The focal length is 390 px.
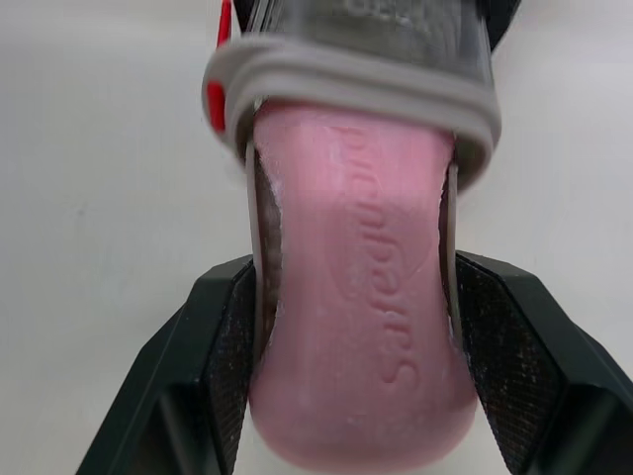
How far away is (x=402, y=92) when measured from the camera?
8.1 centimetres

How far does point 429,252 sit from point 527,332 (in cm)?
2.4

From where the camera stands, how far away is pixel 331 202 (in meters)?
0.077

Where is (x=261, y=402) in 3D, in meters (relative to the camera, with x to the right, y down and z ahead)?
(-0.012, 0.033, 0.079)

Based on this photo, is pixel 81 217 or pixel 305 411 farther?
pixel 81 217

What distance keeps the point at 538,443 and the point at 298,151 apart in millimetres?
67

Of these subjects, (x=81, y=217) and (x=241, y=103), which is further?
(x=81, y=217)

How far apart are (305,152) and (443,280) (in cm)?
4.3

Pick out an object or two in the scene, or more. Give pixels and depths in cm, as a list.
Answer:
- pink soap bar (358, 387): 7.4 cm

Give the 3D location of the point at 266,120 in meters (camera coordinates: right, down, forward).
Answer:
(-0.011, -0.026, 0.084)

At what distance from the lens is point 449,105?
0.086 meters

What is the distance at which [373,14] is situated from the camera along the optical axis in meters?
0.081

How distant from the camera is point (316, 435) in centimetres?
7.3

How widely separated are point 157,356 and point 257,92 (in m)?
0.054

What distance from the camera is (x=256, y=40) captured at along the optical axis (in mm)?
78

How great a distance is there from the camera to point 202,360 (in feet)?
0.198

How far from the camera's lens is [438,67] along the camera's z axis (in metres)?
0.085
